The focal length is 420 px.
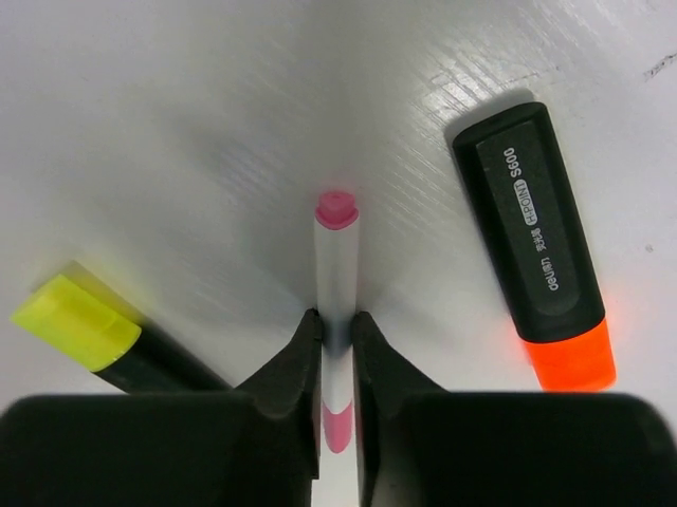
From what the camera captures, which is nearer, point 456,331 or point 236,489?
point 236,489

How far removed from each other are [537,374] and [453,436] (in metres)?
0.131

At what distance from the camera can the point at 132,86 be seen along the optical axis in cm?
10.4

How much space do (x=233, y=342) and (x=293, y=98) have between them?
93mm

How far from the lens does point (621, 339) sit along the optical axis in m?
0.151

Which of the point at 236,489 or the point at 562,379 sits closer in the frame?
the point at 236,489

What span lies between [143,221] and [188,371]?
0.062m

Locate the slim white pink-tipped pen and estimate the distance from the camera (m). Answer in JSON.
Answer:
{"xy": [336, 264], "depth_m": 0.125}

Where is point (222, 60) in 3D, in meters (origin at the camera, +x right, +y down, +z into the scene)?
(-0.030, -0.048, 0.101)

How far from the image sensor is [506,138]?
0.330 ft

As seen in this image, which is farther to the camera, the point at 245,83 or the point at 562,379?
the point at 562,379

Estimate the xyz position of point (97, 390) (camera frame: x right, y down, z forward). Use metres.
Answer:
(-0.106, 0.056, 0.175)

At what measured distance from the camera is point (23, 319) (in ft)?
0.435

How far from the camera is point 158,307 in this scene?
0.147m

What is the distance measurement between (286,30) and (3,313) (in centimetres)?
14.4

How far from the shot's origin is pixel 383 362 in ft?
0.312

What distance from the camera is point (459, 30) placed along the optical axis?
9.6 cm

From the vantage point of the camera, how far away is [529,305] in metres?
0.125
